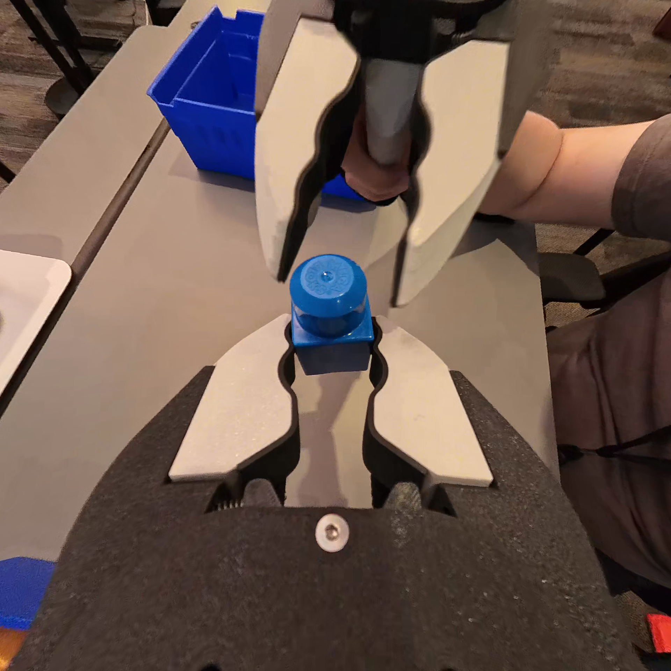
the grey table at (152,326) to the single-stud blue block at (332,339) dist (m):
0.313
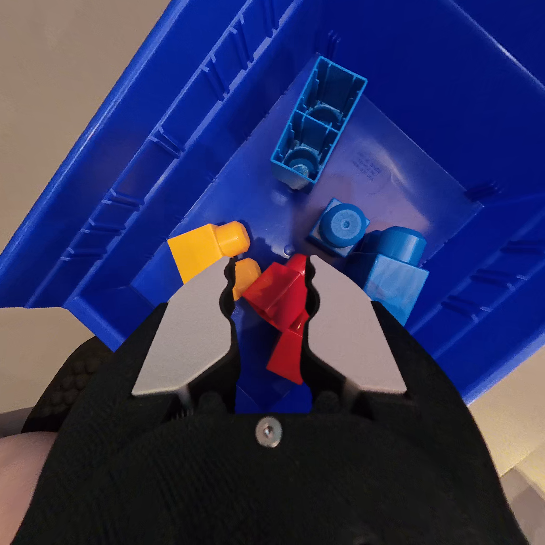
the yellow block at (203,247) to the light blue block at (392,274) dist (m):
0.132
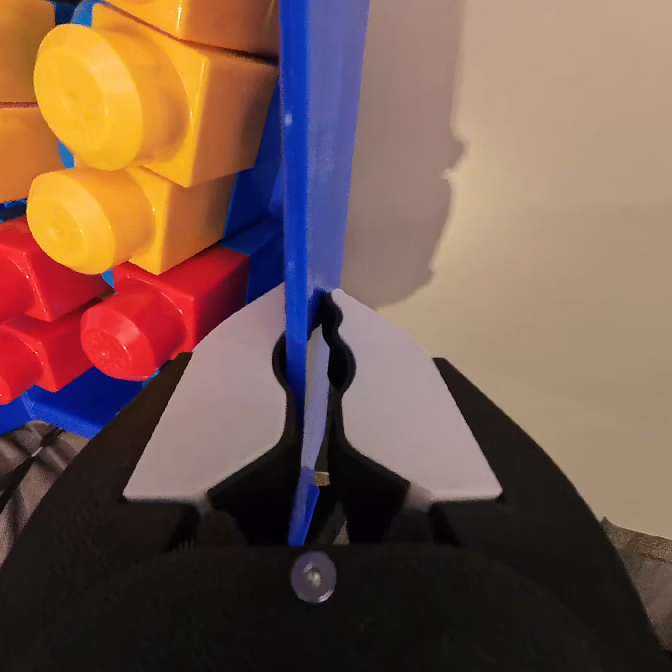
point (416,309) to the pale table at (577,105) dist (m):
0.179
